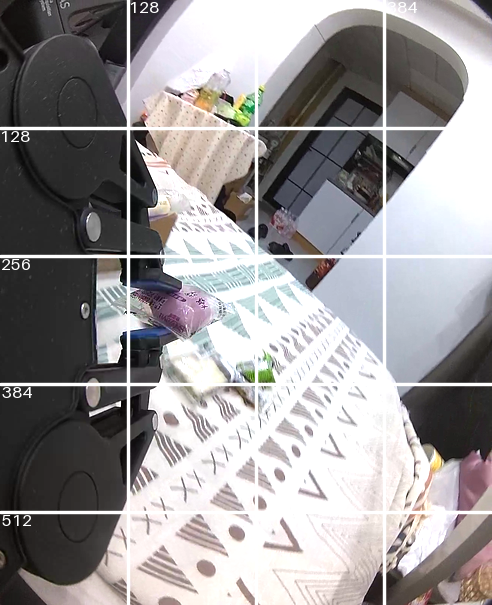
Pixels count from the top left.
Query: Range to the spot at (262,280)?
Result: ~615 millimetres
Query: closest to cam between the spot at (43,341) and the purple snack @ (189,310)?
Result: The spot at (43,341)
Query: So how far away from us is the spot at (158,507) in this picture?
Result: ~176 millimetres
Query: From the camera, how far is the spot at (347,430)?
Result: ~380 millimetres
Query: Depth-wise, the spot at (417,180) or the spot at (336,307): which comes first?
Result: The spot at (417,180)
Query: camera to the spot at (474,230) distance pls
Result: ~1054 millimetres
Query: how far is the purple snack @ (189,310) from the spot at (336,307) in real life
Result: ~1565 millimetres
